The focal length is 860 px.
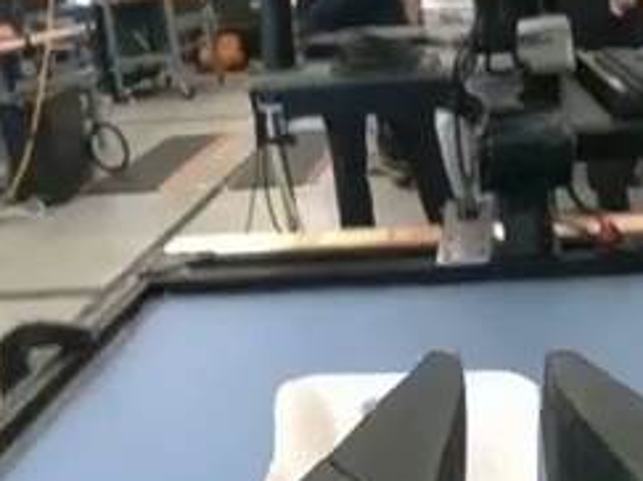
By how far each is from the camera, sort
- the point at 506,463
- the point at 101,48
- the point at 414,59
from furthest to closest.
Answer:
1. the point at 101,48
2. the point at 414,59
3. the point at 506,463

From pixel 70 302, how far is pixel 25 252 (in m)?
0.92

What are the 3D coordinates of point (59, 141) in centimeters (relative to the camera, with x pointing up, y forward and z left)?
(62.4, 562.2, 162.0)

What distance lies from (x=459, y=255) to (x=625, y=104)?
44.7 centimetres

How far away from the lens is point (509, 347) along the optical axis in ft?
2.20

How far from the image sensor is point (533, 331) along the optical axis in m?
0.69

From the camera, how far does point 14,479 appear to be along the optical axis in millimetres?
590

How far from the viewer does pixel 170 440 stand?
24.00 inches

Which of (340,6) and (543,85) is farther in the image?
(340,6)

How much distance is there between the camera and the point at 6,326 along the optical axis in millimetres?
3620

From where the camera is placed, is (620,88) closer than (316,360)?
No

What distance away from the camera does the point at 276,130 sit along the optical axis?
1334 mm

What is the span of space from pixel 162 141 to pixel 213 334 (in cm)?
607.7

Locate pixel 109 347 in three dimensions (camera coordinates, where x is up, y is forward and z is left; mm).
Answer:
(-94, 775, 181)

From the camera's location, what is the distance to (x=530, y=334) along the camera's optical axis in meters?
0.69

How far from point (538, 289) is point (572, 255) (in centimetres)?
5.4

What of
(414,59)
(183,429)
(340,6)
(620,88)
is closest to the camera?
(183,429)

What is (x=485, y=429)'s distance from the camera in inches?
18.21

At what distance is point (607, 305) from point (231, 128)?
6.26 m

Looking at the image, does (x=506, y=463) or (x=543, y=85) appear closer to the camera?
(x=506, y=463)

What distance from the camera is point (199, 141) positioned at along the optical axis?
6.57 metres

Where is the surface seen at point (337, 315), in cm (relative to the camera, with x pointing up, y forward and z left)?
(-6.8, 78.2, -1.7)

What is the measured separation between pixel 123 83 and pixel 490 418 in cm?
714.1
